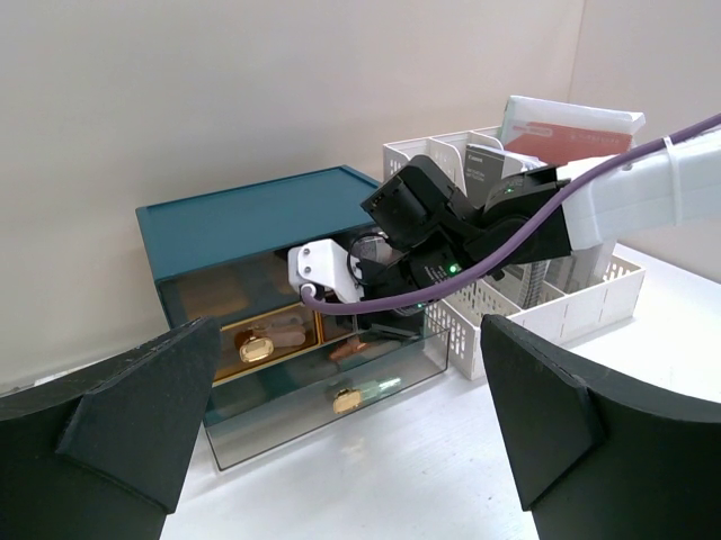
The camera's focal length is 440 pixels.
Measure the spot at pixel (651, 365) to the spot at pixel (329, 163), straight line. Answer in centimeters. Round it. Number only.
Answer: 58
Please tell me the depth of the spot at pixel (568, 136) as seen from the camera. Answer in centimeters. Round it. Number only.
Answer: 64
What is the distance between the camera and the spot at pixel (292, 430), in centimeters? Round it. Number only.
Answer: 55
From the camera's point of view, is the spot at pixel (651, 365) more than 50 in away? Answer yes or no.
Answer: No.
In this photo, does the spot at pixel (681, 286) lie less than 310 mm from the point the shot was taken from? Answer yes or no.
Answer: No.
